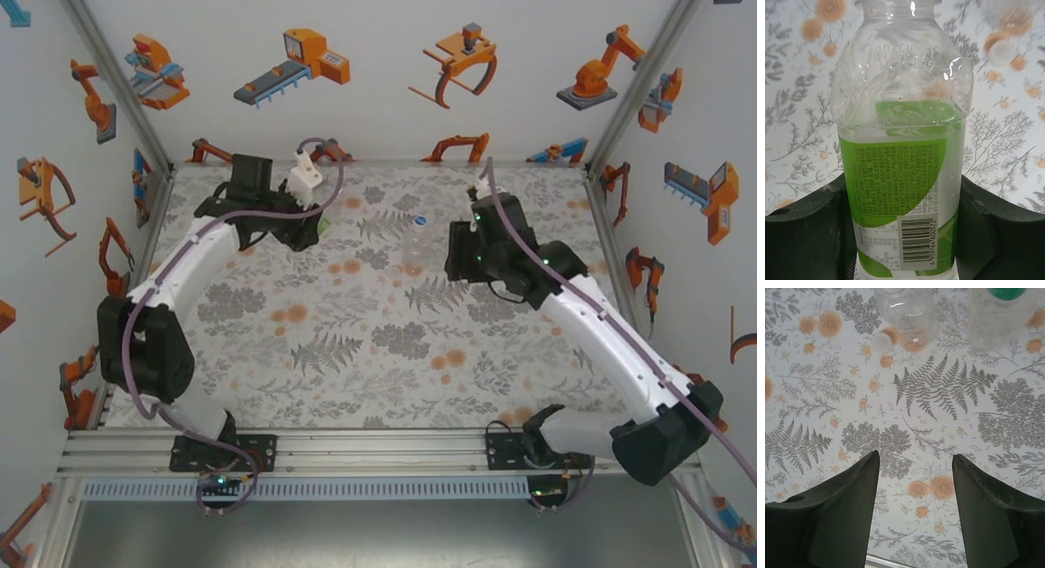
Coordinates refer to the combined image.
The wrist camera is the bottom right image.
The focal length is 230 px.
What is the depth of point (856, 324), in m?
0.37
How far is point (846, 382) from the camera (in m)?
0.38
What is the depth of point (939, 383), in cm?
35.4
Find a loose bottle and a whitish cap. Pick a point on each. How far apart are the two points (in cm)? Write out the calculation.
Loose bottle: at (905, 312), depth ≈ 24.4 cm
Whitish cap: at (883, 340), depth ≈ 36.1 cm
Difference across the image ≈ 4.4 cm
Depth difference = 36.1 − 24.4 = 11.7 cm
Distance = √(difference across the image² + depth difference²) = √(4.4² + 11.7²) = 12.5 cm
